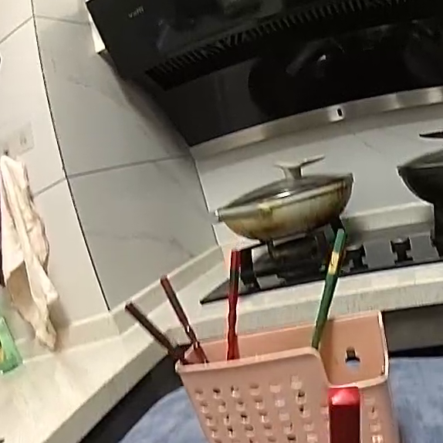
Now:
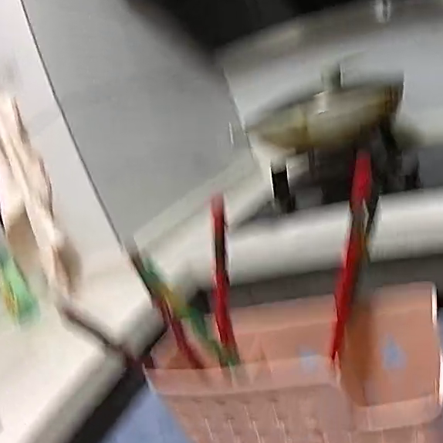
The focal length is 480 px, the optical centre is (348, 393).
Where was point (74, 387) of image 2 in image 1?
[75, 412]
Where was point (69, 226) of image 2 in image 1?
[60, 287]
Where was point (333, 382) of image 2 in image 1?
[316, 355]
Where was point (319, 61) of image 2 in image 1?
[282, 160]
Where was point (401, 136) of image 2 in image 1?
[349, 226]
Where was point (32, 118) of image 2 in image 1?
[38, 181]
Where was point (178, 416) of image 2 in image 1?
[191, 394]
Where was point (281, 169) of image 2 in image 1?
[247, 252]
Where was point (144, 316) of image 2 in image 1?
[132, 363]
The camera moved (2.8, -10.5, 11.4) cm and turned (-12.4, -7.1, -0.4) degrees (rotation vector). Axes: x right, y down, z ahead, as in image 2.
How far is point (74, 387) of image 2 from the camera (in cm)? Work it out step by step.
Match in image 1: (75, 412)
Lens distortion: too large to triangulate
Depth by eye ~ 53.4 cm
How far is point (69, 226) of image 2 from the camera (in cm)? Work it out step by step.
Match in image 1: (60, 287)
Lens distortion: too large to triangulate
Depth by eye ~ 76.3 cm
